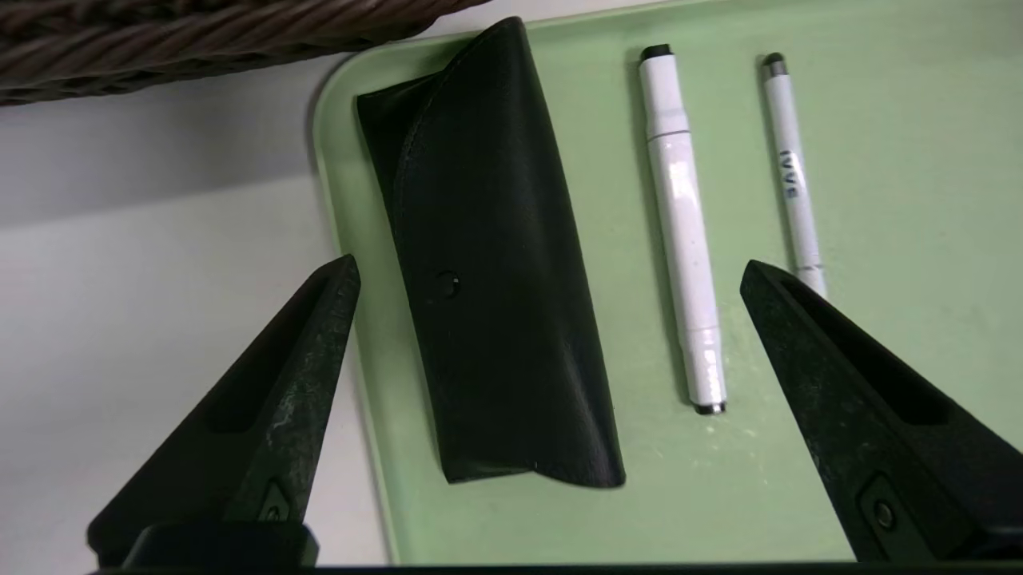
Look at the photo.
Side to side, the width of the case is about 6.5 centimeters.
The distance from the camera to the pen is 21.7 centimeters.
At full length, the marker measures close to 15.2 centimeters.
